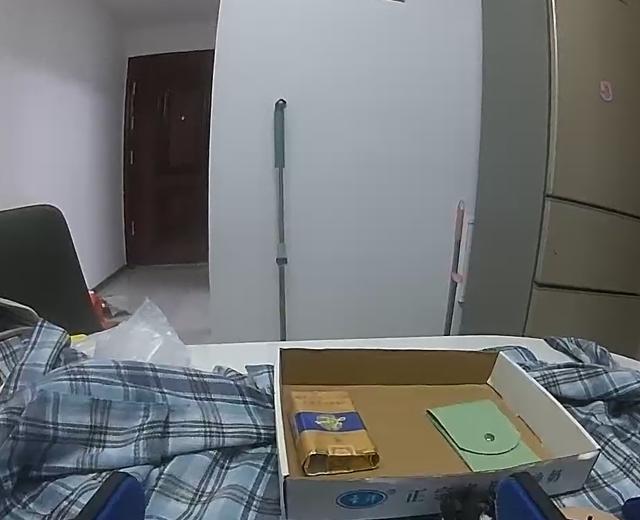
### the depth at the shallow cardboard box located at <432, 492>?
From where the picture was taken, the shallow cardboard box located at <432, 492> is about 22.7 cm away.

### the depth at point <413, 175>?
From where the picture was taken, point <413, 175> is about 147.8 cm away.

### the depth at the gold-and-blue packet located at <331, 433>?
From where the picture was taken, the gold-and-blue packet located at <331, 433> is about 29.7 cm away.

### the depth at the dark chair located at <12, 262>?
From where the picture was taken, the dark chair located at <12, 262> is about 75.7 cm away.

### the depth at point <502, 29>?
From where the picture was taken, point <502, 29> is about 122.3 cm away.

